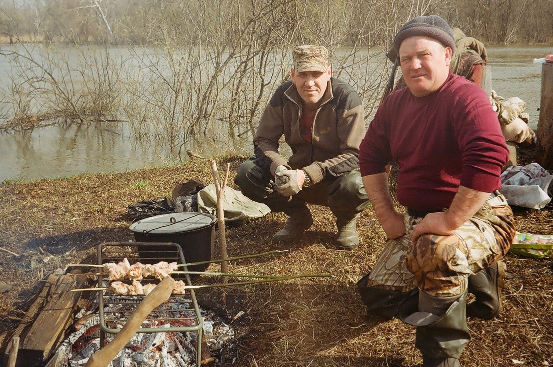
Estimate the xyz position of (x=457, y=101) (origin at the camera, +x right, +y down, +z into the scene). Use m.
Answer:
(0.88, -0.40, 2.31)

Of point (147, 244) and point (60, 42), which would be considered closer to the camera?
point (147, 244)

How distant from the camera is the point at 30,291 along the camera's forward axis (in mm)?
3403

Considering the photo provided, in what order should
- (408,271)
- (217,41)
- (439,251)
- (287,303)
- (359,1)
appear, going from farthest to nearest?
(217,41) → (359,1) → (287,303) → (408,271) → (439,251)

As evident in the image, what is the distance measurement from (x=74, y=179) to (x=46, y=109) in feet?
26.0

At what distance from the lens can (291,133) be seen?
3993 millimetres

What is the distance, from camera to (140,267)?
9.17ft

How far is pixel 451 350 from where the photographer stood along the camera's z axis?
7.35 ft

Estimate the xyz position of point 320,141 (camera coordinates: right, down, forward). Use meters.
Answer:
(0.36, -0.34, 3.89)

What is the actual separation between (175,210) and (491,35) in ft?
69.0

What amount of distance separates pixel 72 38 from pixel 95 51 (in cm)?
80

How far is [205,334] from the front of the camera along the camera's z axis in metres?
2.84

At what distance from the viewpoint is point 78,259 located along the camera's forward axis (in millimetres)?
3981

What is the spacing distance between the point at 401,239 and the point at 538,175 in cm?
275

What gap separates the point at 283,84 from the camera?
3.97 metres

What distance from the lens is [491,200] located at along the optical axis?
8.50ft

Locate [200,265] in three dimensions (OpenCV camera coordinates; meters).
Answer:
(-0.54, 0.59, 3.45)

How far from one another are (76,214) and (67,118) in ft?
29.3

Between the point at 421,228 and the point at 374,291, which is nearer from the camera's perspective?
the point at 421,228

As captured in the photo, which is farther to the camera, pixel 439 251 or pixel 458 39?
pixel 458 39

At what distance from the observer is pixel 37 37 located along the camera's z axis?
1191 cm

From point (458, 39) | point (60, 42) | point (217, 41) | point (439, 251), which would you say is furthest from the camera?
point (60, 42)

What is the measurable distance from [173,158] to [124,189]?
3.75 metres
